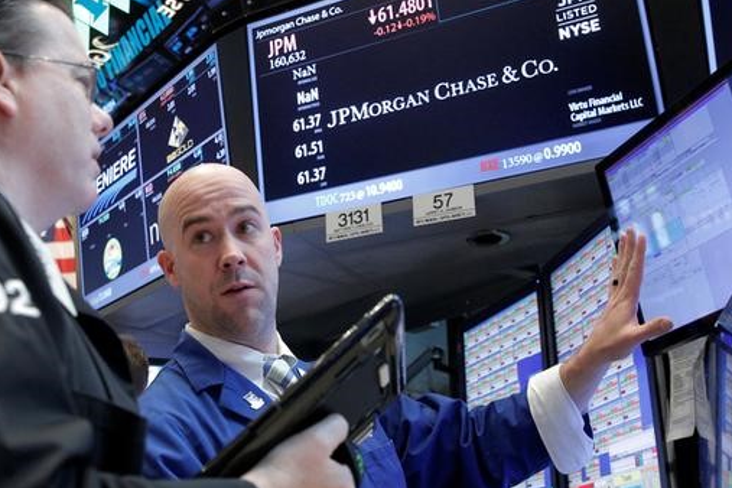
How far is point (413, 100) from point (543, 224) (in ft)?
1.67

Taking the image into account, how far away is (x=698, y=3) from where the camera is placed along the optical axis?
228 centimetres

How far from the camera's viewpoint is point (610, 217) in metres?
2.09

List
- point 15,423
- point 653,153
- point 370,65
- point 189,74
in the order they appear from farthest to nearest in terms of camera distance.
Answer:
point 189,74
point 370,65
point 653,153
point 15,423

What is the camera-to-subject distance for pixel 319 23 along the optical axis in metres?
2.97

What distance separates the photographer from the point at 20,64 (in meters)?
1.12

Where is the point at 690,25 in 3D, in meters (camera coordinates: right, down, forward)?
(0.84, -0.57, 2.48)

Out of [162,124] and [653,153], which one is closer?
[653,153]

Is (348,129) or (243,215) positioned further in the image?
(348,129)

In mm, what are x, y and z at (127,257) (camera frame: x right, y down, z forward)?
(-889, 51, 3658)

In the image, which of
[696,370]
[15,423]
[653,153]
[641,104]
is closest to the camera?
[15,423]

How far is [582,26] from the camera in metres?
2.49

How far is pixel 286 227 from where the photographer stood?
2.85 meters

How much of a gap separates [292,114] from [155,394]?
135 cm

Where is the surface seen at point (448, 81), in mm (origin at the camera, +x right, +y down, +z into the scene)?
(226, -446, 2653)

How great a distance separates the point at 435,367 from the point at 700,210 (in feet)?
5.35

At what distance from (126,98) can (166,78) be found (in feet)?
1.05

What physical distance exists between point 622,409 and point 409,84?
109cm

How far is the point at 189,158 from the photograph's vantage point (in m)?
3.42

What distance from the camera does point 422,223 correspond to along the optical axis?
2.56m

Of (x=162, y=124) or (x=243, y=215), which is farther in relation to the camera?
(x=162, y=124)

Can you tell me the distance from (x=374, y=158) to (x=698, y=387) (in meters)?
1.43

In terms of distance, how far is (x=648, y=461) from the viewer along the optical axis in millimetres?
2024
